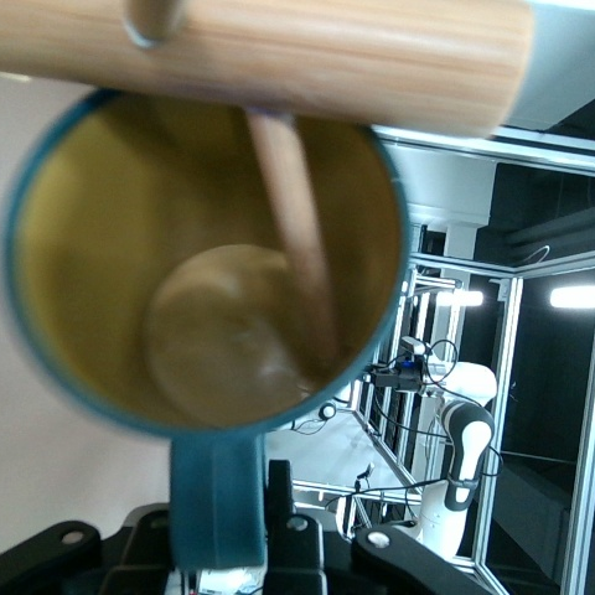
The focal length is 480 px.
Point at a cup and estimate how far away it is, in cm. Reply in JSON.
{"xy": [149, 284], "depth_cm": 14.6}
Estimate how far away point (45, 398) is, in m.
0.543
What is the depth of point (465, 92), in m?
0.087
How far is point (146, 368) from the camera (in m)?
0.140
